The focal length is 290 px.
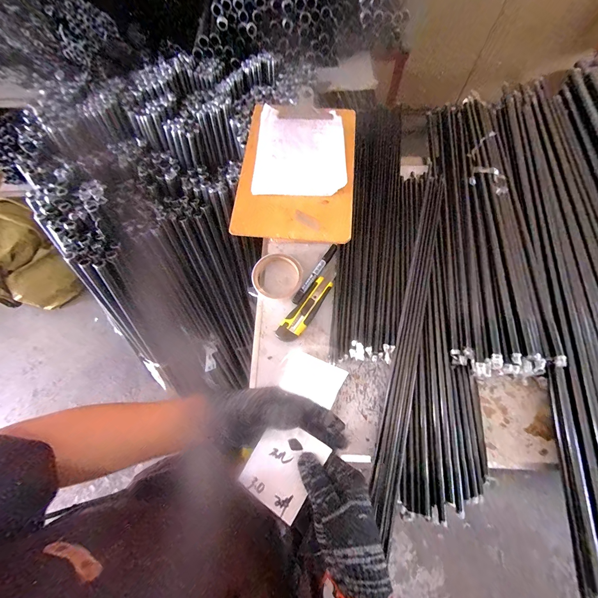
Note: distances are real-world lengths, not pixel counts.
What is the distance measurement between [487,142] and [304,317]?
514 millimetres

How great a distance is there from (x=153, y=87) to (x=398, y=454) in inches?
36.61

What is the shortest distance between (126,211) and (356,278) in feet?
1.888

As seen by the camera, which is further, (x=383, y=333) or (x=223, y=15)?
(x=223, y=15)

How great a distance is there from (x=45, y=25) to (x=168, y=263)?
0.596 metres

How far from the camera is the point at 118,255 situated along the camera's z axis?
0.664 metres

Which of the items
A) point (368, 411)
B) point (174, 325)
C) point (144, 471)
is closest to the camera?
point (144, 471)

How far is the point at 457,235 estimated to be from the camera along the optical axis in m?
0.531

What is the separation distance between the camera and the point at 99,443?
1.103 feet

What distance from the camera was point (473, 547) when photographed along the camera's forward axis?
1.042 metres

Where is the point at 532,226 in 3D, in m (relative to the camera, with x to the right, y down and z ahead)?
(0.427, -0.133, 0.526)

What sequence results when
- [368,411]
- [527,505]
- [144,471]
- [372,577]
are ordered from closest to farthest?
[372,577] → [144,471] → [368,411] → [527,505]

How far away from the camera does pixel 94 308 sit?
1.434 meters

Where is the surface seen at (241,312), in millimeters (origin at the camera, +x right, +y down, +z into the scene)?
(-190, 45, 951)

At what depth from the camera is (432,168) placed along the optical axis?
1.947 feet

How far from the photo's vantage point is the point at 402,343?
47.3cm

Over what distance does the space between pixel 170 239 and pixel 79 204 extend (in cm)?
20.9

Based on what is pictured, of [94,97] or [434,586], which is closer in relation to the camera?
[94,97]

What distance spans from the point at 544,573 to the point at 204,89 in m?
1.841

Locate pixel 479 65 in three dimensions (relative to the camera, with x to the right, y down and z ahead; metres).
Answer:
(0.912, -1.178, 1.451)

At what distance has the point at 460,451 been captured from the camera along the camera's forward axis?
42.3 centimetres

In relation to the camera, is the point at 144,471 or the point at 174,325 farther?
the point at 174,325

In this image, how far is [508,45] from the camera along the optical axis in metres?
1.349
